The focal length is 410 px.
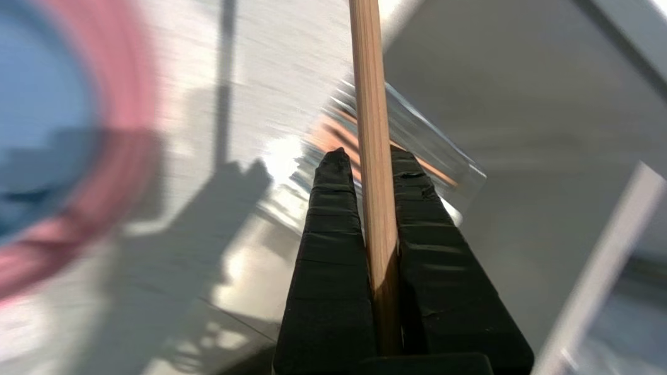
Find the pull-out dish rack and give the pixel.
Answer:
[411,134]

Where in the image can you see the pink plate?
(132, 115)

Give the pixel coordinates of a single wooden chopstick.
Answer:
(367, 76)

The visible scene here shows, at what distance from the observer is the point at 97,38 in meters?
0.207

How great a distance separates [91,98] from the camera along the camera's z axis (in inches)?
8.24

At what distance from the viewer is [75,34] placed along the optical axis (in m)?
0.203

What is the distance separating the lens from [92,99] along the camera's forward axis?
0.688 ft

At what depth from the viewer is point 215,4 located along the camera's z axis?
8.86 inches
